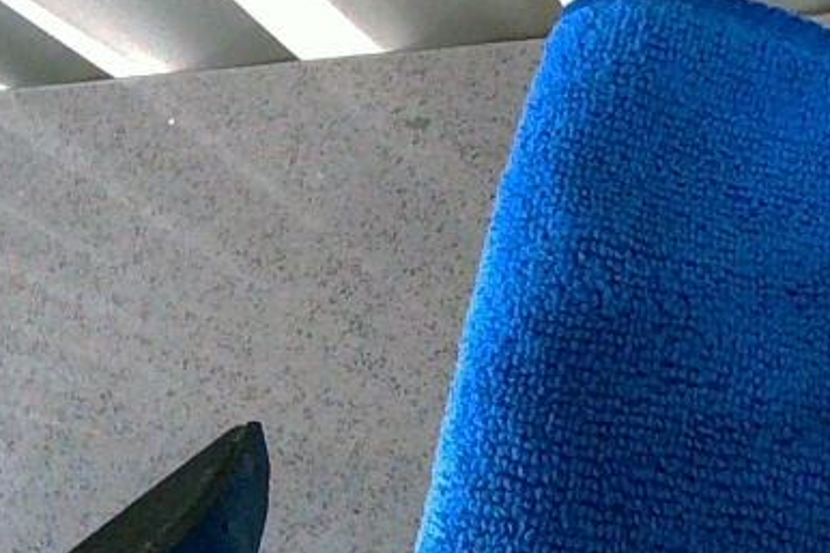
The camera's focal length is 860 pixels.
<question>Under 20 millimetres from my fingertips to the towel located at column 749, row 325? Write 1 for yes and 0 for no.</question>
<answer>0</answer>
